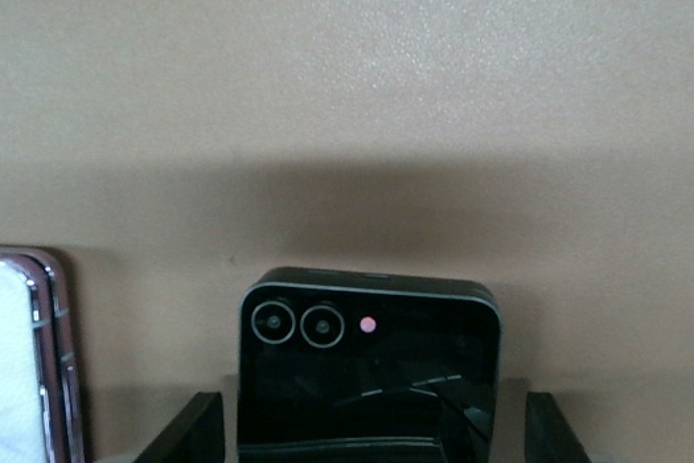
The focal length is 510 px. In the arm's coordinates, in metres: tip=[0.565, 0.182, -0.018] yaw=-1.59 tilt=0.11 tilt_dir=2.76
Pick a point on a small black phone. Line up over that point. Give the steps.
Small black phone: pixel (366, 396)
Going straight down, the gripper lands at: (375, 404)
Error right in the picture ≈ 0.001 m
Error up in the picture ≈ 0.017 m
Picture right, in the arm's axes = (cos(yaw), sin(yaw)) = (cos(-1.59), sin(-1.59)) = (-0.019, -1.000)
Picture up, in the arm's axes = (-sin(yaw), cos(yaw)) = (1.000, -0.019)
Move = error right × picture right + error up × picture up = 0.001 × (-0.019, -1.000) + 0.017 × (1.000, -0.019) = (0.017, -0.001) m
New position = tip + move = (0.565, 0.182) + (0.017, -0.001) = (0.582, 0.181) m
Length of the move = √(0.017² + (-0.001)²) = 0.017 m
Lined up to begin with (within 0.02 m)? 0.017 < 0.02, so yes
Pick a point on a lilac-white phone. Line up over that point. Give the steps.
Lilac-white phone: pixel (19, 378)
Going straight down, the gripper lands at: (375, 404)
Error right in the picture ≈ -0.094 m
Error up in the picture ≈ 0.022 m
Picture right, in the arm's axes = (cos(yaw), sin(yaw)) = (cos(-1.59), sin(-1.59)) = (-0.019, -1.000)
Picture up, in the arm's axes = (-sin(yaw), cos(yaw)) = (1.000, -0.019)
Move = error right × picture right + error up × picture up = -0.094 × (-0.019, -1.000) + 0.022 × (1.000, -0.019) = (0.024, 0.094) m
New position = tip + move = (0.565, 0.182) + (0.024, 0.094) = (0.589, 0.276) m
Length of the move = √(0.024² + 0.094²) = 0.097 m
Lined up to begin with (within 0.02 m)? 0.097 ≥ 0.02, so no
